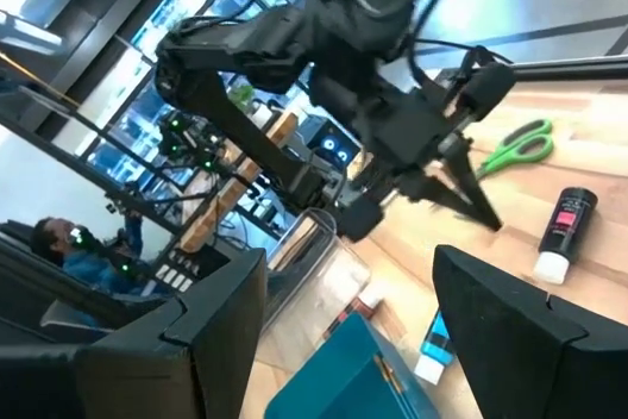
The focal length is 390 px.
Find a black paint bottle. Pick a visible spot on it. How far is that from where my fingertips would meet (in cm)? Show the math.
Where the fingertips would meet: at (359, 267), depth ~ 10.9 cm
Black paint bottle: at (564, 232), depth ~ 37.8 cm
Forward = object depth - fingertip depth = 37.8 - 10.9 = 26.9 cm
Right of the fingertips ~ 22.8 cm
Down from the fingertips ~ 1.2 cm
Straight-line distance = sqrt(forward**2 + right**2 + down**2) = sqrt(26.9**2 + 22.8**2 + 1.2**2) = 35.3 cm
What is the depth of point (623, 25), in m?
1.72
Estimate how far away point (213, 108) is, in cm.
56.7
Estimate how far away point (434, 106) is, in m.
0.27
